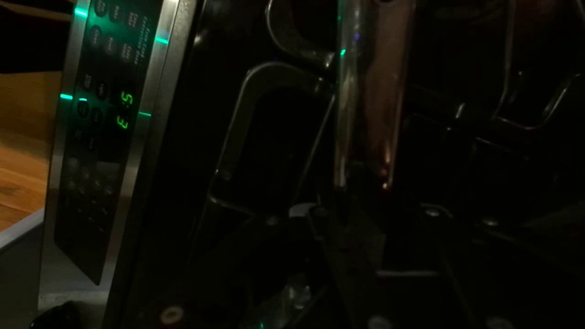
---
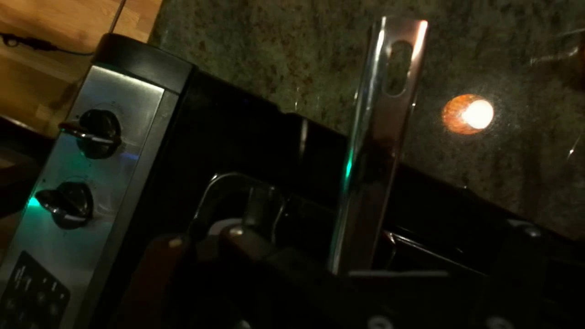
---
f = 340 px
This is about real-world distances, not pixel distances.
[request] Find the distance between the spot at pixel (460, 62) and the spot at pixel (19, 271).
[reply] About 0.491 m.
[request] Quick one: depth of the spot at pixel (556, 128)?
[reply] About 0.333 m.
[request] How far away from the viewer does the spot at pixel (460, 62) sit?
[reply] About 0.316 m.
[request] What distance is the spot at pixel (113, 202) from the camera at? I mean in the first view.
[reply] About 0.307 m.
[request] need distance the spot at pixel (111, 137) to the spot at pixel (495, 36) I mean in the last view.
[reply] About 0.366 m.
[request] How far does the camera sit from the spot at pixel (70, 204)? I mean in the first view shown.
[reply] About 0.336 m.
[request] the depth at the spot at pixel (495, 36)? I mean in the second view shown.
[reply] About 0.315 m.
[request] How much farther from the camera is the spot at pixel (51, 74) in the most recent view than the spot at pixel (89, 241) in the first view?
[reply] 0.814 m.
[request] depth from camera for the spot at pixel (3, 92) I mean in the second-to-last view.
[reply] About 1.221 m.
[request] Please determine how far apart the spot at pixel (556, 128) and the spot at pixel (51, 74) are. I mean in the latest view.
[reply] About 1.383 m.
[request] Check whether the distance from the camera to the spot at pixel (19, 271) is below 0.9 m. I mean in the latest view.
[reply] Yes.
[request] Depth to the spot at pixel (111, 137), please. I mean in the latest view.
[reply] About 0.303 m.
